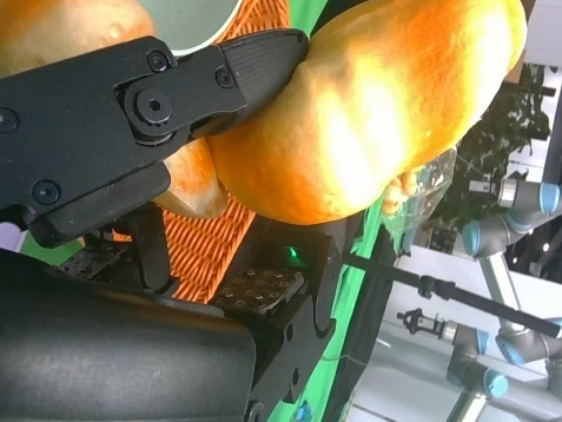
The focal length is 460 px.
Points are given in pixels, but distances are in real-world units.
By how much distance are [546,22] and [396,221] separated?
1953mm

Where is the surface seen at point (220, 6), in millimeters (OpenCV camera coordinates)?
(-43, -147, 330)

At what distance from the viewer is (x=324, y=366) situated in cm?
100.3

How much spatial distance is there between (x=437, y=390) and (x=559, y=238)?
4531 mm

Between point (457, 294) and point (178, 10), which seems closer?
point (178, 10)

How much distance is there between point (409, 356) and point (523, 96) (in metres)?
4.16

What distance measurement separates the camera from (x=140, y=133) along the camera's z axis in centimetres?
7.9

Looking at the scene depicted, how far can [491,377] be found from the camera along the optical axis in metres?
1.33

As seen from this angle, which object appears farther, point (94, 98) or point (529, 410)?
point (529, 410)

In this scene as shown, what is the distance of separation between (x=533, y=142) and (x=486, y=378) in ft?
14.31

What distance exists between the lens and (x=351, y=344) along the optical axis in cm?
118.1

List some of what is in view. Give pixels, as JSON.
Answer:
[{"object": "bread", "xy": [378, 83]}]

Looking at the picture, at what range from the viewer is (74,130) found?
7.3 cm

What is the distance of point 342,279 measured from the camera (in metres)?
0.96

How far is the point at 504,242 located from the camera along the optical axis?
61.37 inches

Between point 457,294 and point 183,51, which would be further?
point 457,294

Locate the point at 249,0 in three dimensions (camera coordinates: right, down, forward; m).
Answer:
(-0.026, -0.169, 0.370)

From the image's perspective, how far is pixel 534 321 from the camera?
0.84 m
